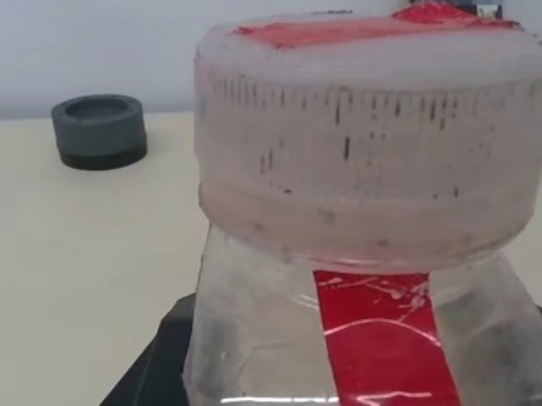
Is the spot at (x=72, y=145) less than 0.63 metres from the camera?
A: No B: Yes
B: Yes
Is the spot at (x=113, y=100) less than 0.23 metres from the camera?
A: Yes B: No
B: No
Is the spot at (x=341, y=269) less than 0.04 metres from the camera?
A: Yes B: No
B: No
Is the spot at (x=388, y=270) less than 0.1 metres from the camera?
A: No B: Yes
B: Yes
